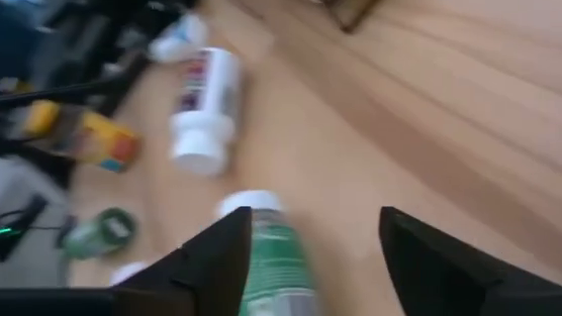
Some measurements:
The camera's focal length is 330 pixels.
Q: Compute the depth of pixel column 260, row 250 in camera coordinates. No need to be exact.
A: 20 cm
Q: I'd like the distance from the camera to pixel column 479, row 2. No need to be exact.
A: 24 cm
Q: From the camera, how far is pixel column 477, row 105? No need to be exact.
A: 21 cm
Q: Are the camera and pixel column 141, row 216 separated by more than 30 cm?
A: Yes
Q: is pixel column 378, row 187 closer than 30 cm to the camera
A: Yes
